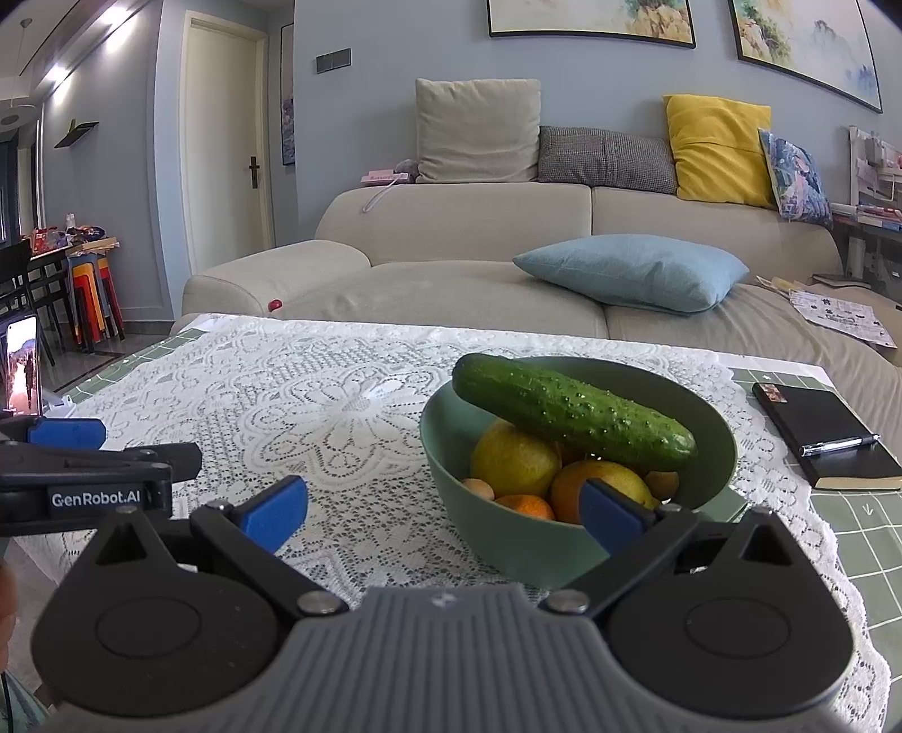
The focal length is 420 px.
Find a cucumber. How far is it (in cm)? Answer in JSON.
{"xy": [552, 405], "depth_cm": 23.2}
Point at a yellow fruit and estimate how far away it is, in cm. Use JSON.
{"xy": [514, 462], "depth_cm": 25.4}
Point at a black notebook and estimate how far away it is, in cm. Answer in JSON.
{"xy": [806, 416], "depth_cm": 34.4}
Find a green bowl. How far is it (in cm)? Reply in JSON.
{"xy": [543, 553], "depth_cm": 17.7}
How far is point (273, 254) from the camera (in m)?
1.17
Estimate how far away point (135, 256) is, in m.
2.06
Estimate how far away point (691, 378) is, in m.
0.48
